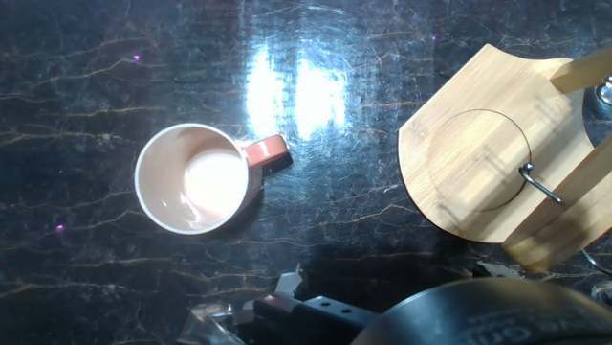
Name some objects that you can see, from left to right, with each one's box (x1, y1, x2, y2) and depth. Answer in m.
- white mug: [135, 124, 288, 235]; 0.422 m
- wooden mug holder: [399, 45, 612, 272]; 0.414 m

